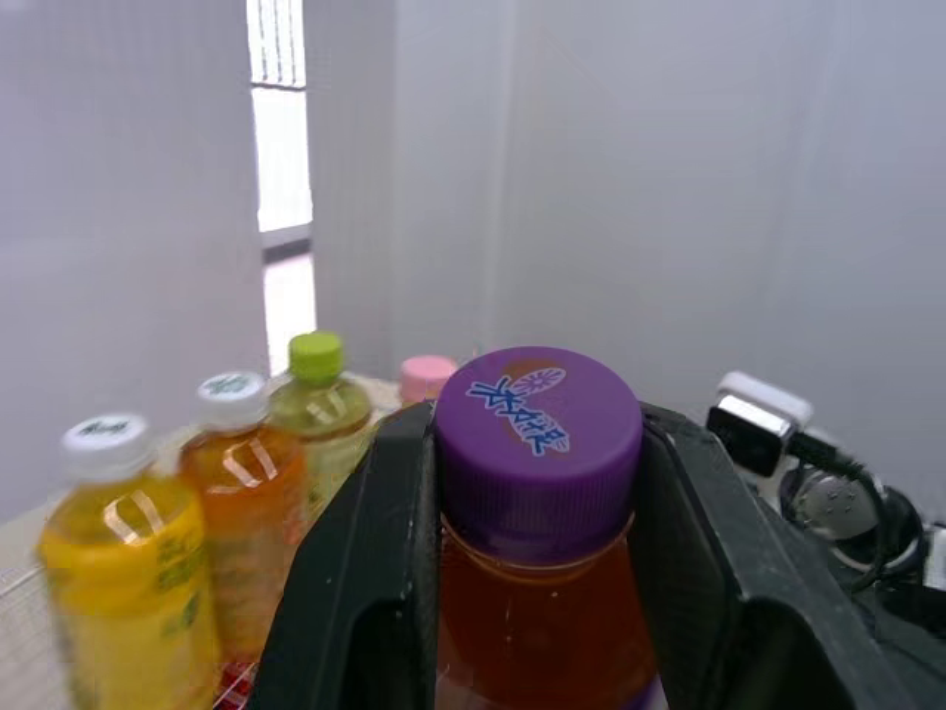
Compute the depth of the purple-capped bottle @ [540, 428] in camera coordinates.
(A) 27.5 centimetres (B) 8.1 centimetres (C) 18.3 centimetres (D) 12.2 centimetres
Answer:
B
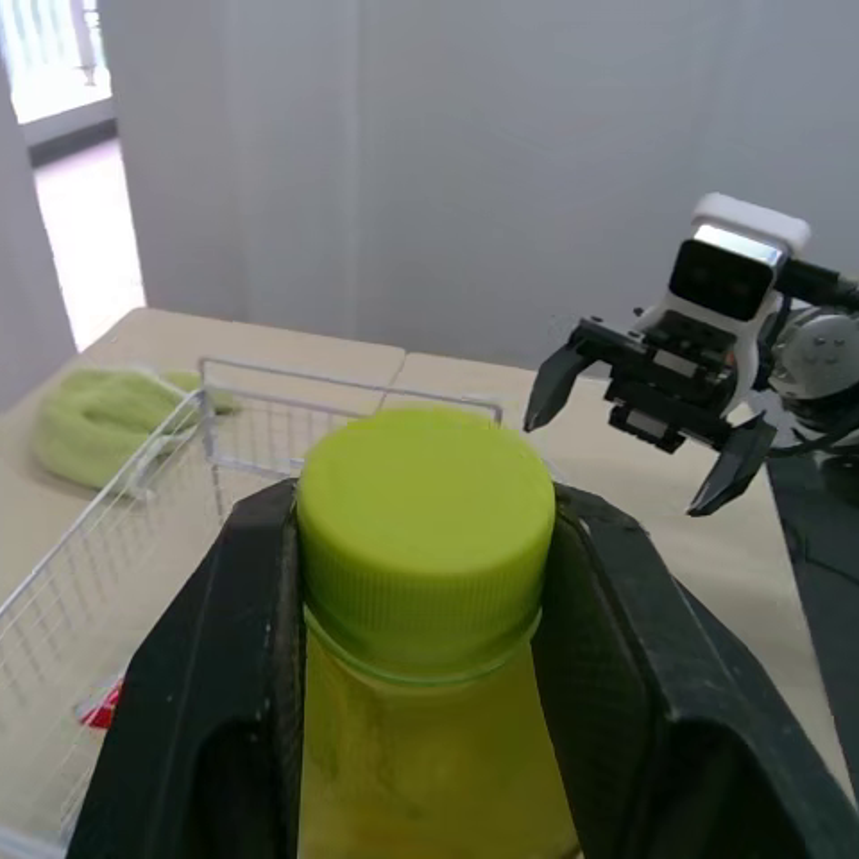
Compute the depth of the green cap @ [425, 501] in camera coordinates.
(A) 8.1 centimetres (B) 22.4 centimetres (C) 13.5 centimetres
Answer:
A
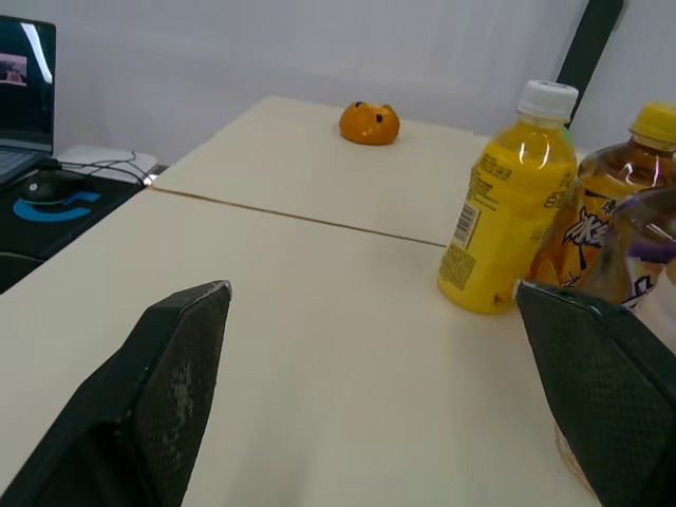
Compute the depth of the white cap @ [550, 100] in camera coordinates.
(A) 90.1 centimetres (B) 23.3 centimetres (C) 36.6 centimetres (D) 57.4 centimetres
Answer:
B
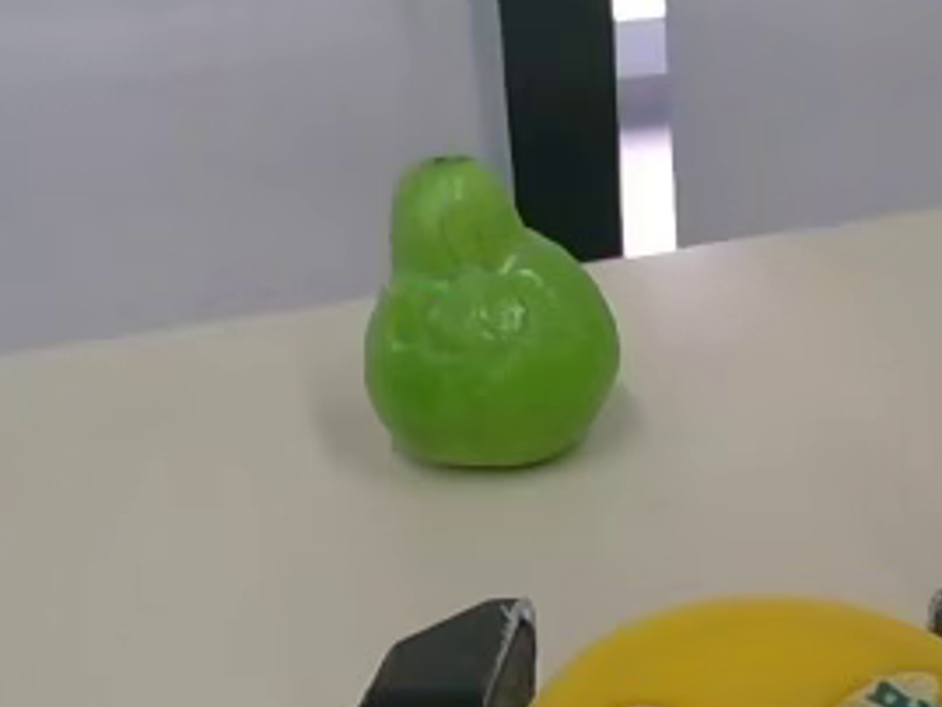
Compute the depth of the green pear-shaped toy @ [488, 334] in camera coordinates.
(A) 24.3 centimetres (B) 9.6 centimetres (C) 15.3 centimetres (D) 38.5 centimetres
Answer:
D
